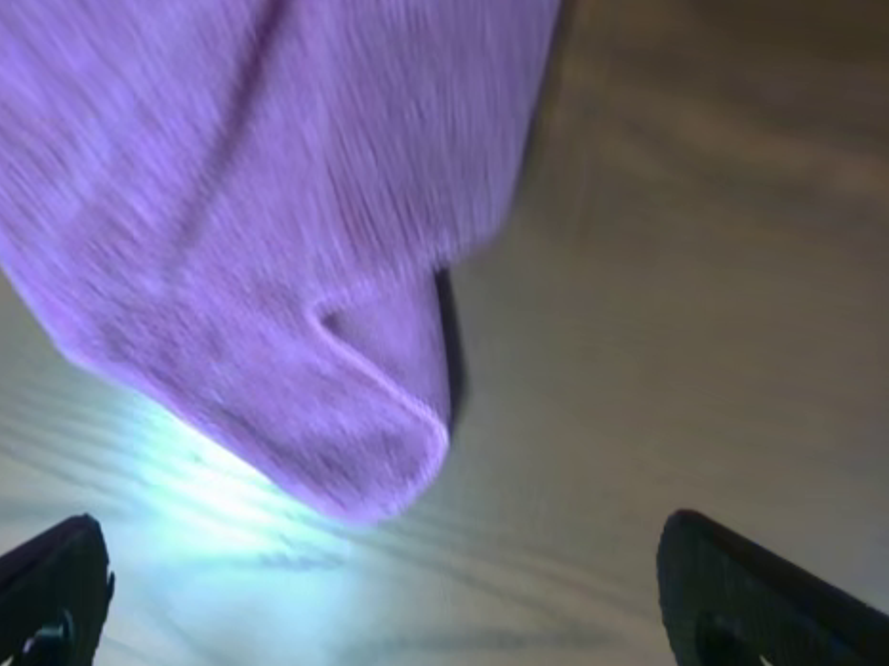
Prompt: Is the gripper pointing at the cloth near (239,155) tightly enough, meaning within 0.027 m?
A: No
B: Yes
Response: A

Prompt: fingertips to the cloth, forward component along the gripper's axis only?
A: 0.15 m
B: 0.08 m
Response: A

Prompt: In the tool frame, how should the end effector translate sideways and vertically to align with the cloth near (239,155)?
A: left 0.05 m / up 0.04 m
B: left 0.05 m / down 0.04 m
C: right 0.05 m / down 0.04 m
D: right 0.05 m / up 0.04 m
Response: A

